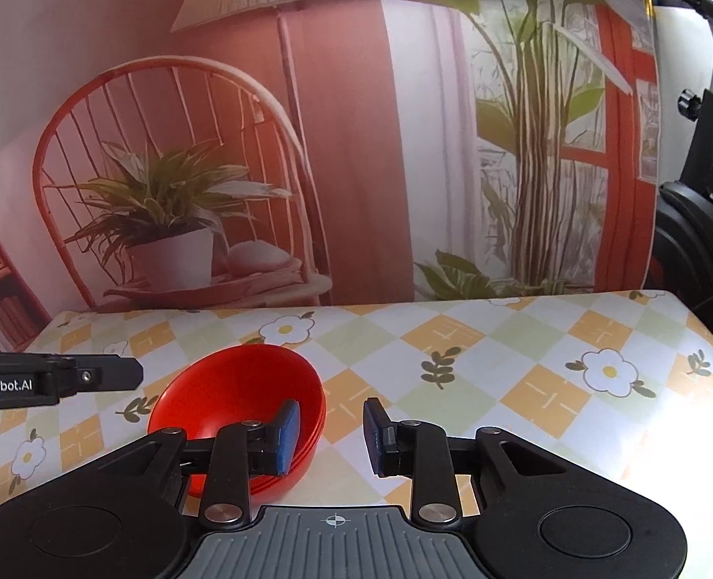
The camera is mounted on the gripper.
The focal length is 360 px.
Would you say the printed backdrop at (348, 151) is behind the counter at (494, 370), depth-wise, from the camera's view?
Yep
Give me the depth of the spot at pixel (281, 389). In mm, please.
243 millimeters
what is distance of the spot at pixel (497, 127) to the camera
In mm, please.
393 millimeters
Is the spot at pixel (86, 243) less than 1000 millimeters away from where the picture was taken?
Yep
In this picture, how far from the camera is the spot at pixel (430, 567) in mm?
42 millimeters
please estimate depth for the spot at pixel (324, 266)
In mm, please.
504 millimeters
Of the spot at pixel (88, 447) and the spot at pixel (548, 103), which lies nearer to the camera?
The spot at pixel (88, 447)
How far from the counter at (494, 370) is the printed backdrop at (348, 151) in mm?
292 millimeters
